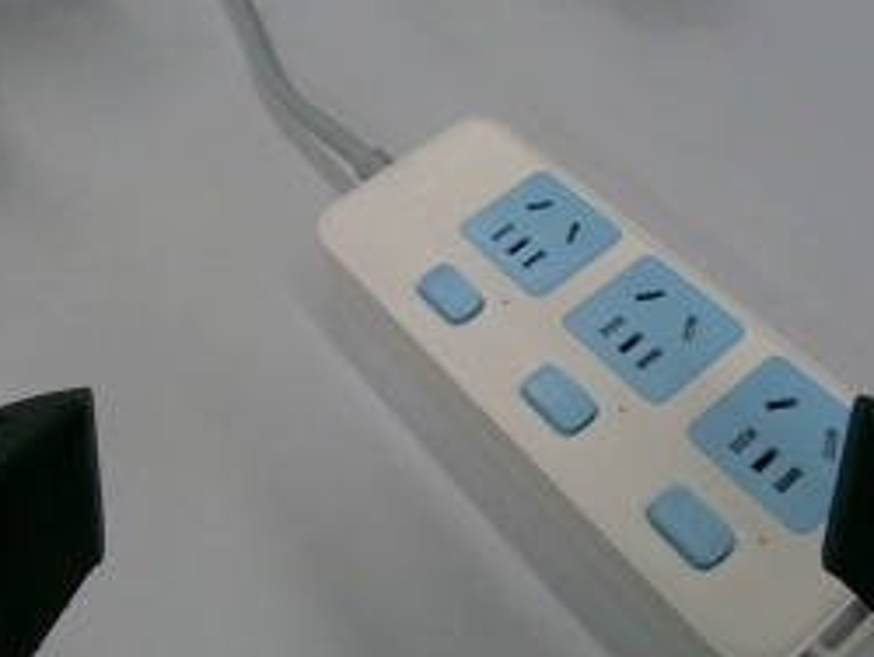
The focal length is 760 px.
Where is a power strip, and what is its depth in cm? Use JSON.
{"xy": [665, 417], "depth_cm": 18.3}
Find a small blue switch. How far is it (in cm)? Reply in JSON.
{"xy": [686, 522], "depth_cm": 16.9}
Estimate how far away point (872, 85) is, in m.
0.266
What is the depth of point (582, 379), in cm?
19.1
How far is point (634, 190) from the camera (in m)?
0.255
